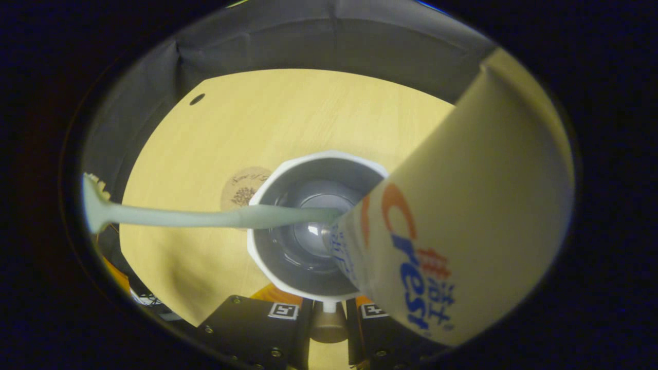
Of the surface at (255, 235) and the surface at (226, 190), the lower depth value goes to the surface at (255, 235).
Measured from the camera, the surface at (254, 78) is 28.9 centimetres away.
Seen from the camera, the surface at (197, 162) lies at a depth of 20.8 centimetres.
The range from the camera to the surface at (347, 141) is 22.0 centimetres.
